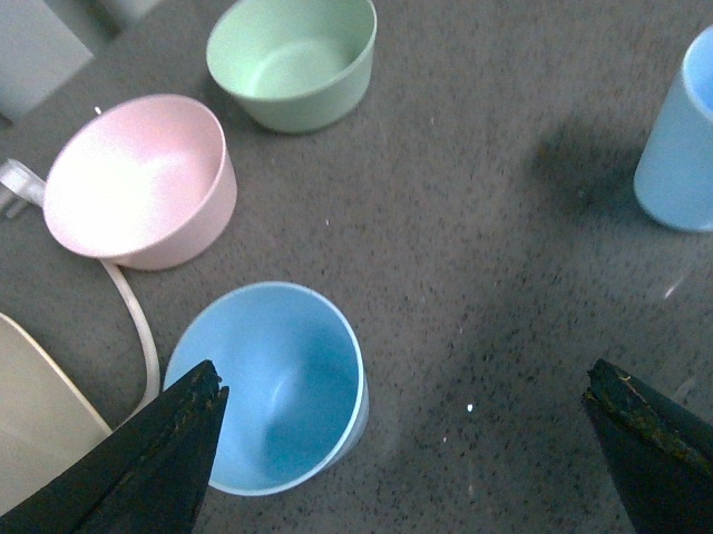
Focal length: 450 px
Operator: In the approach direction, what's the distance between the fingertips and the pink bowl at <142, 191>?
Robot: 229 mm
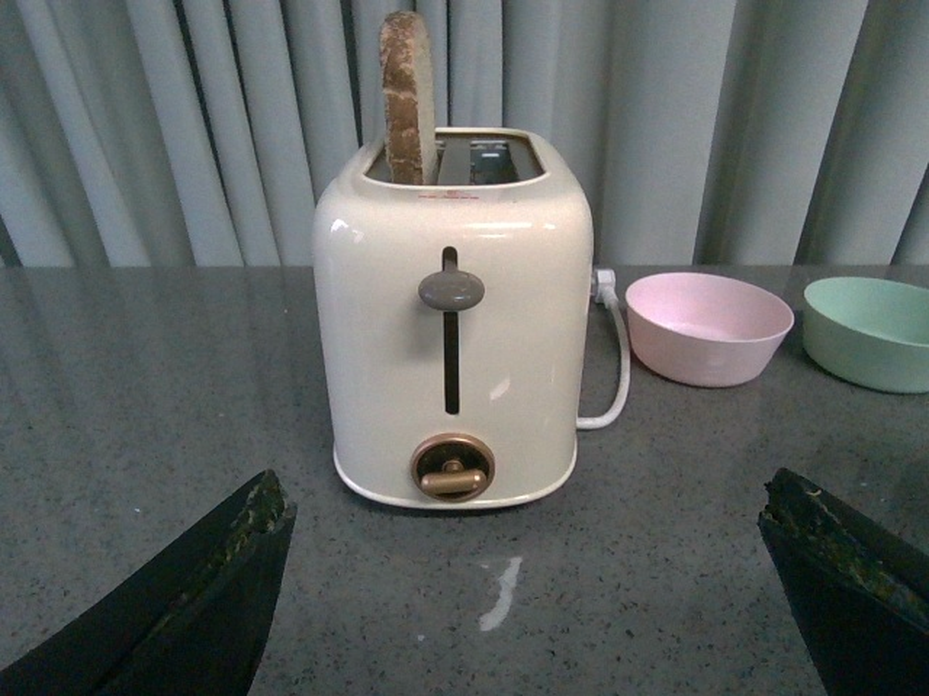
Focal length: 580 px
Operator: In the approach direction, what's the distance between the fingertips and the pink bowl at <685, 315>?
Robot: 360 mm
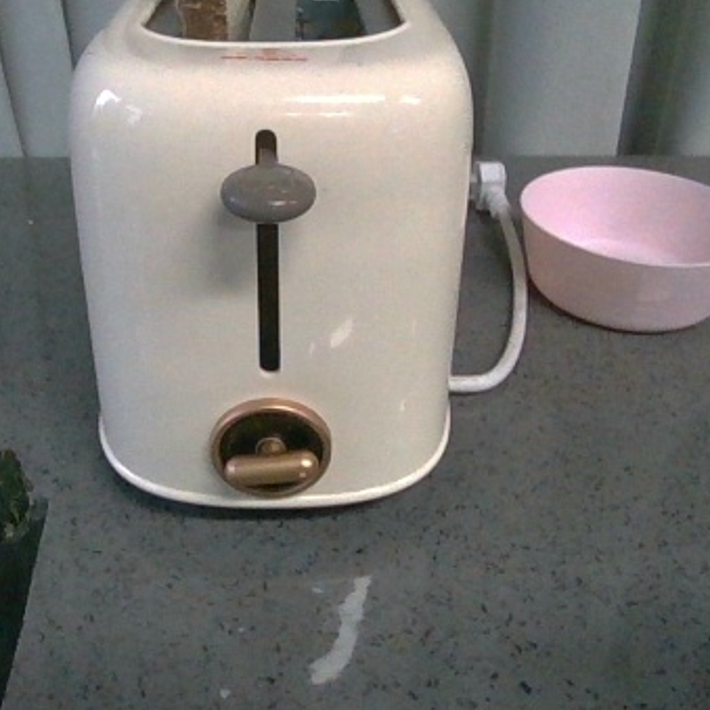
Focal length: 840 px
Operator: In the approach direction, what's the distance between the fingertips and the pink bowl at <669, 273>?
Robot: 255 mm
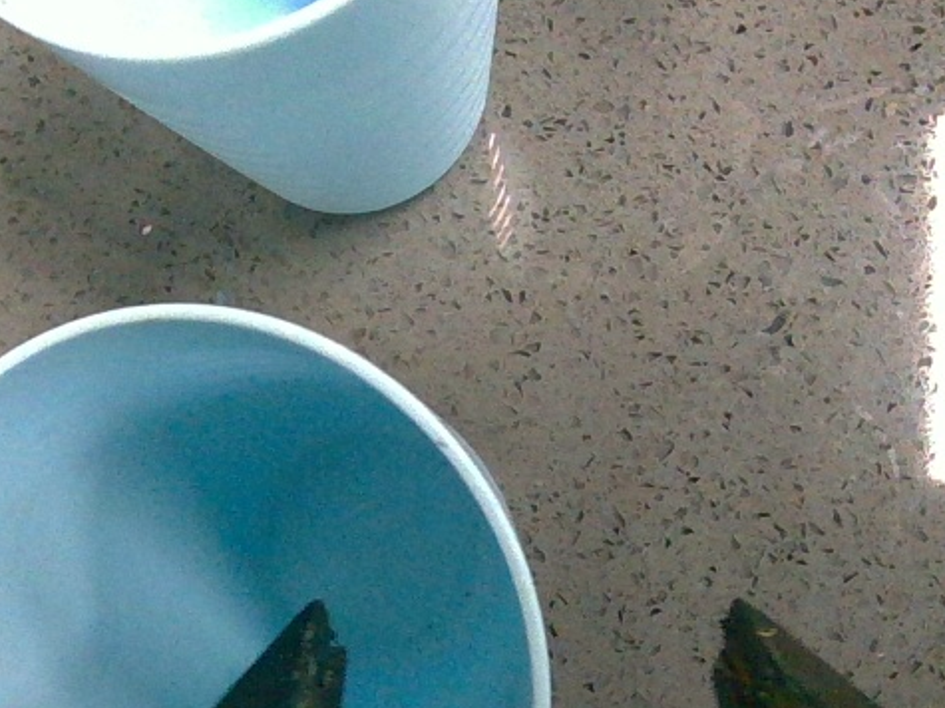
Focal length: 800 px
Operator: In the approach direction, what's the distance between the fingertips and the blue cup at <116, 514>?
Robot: 32 mm
